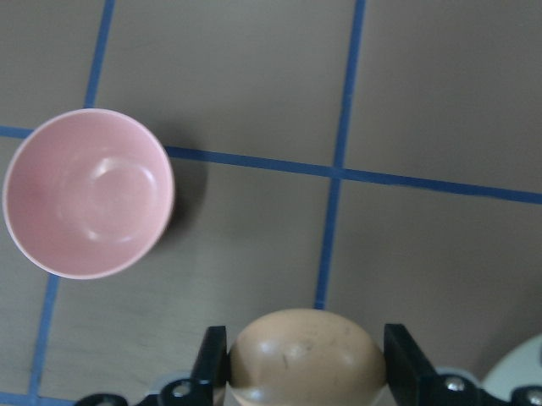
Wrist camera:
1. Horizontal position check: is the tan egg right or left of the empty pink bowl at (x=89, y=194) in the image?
Right.
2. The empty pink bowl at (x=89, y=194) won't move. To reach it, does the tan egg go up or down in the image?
Up.
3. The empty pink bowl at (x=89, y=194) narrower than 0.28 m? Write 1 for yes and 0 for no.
1
